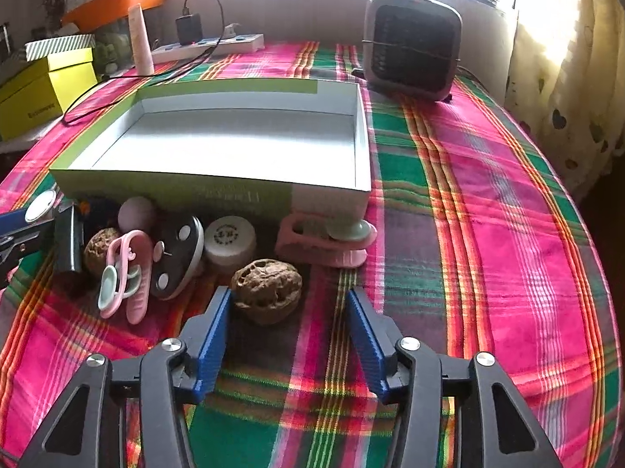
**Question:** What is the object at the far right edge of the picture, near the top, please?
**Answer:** A patterned curtain

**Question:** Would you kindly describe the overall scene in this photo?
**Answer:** A gripper with dark jaws reaches over a table covered with a colorful plaid cloth. A row of small items sits in front of a shallow open box with a white interior. Further back there are a dark-fronted appliance, some cables and a yellow box.

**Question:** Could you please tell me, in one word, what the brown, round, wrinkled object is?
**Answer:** Walnut

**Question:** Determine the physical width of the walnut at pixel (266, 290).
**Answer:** 31 millimeters

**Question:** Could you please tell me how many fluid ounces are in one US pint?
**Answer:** One US pint is 16 US fluid ounces.

